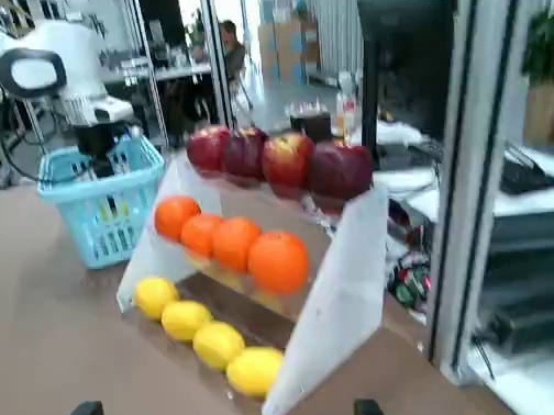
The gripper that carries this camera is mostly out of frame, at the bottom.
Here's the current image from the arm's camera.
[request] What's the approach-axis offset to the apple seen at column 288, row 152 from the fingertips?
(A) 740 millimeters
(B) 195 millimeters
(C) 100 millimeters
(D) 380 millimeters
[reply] D
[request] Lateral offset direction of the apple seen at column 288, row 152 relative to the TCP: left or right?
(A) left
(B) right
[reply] B
